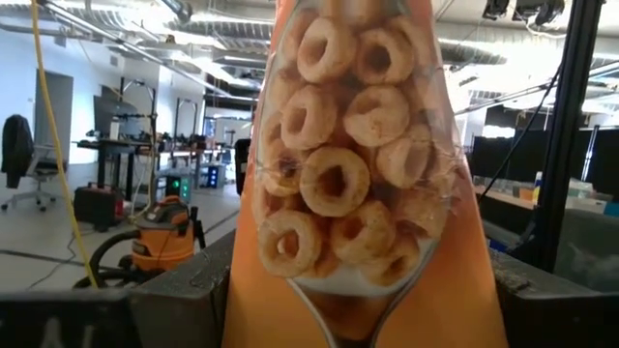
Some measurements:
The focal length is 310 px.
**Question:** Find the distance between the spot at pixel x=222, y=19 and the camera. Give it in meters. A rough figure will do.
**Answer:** 3.92 meters.

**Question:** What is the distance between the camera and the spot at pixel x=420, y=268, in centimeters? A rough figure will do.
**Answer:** 6 centimeters.

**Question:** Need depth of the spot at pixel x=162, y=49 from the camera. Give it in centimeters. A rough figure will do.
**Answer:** 474 centimeters.

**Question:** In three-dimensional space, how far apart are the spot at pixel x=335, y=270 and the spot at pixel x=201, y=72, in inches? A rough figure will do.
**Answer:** 221 inches.

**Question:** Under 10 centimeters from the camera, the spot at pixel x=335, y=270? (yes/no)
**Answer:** Yes.

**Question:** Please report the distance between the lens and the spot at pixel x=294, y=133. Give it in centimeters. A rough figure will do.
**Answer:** 7 centimeters.

